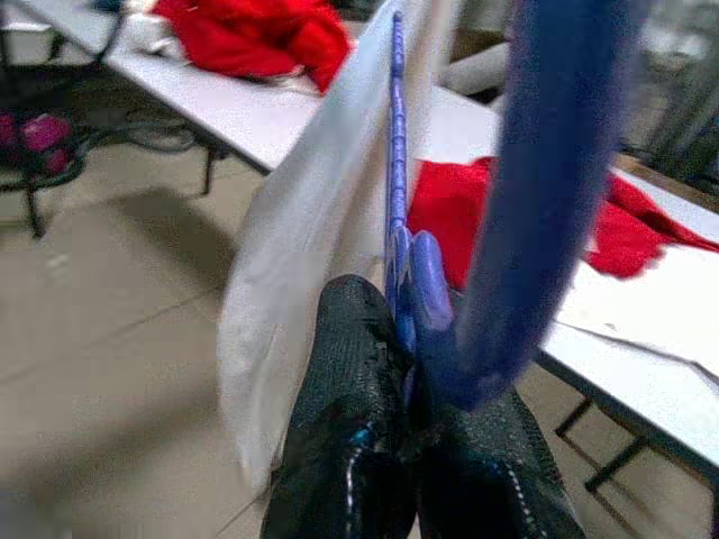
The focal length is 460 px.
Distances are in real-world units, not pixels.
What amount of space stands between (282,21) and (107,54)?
0.862ft

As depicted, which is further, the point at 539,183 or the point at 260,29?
the point at 260,29

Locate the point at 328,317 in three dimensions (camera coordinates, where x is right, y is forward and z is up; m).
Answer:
(-0.005, 0.078, -0.008)

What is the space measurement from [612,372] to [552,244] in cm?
40.1

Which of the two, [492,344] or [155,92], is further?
[155,92]

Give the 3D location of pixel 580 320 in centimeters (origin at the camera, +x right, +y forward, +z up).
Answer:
(20.8, 43.0, -4.9)

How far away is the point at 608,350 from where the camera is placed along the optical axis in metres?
0.414

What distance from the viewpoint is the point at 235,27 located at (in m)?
0.708

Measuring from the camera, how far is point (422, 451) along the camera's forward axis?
0.063 metres

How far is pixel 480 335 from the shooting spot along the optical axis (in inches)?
2.41

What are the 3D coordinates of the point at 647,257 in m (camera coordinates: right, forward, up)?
(0.331, 0.524, 0.012)

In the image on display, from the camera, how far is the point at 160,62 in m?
0.683

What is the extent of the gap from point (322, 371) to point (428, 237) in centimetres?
3.4

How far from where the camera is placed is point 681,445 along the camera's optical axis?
352 mm

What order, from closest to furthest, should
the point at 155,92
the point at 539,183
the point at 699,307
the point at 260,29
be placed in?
the point at 539,183, the point at 699,307, the point at 155,92, the point at 260,29

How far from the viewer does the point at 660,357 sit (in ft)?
1.401

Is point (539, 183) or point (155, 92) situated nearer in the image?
point (539, 183)

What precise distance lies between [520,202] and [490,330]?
0.058 feet

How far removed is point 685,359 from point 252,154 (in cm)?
48.8

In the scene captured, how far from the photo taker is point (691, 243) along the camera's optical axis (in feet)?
1.894

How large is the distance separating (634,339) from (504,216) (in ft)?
1.464

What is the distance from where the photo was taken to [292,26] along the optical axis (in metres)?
0.733

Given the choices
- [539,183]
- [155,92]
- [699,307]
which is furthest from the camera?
[155,92]
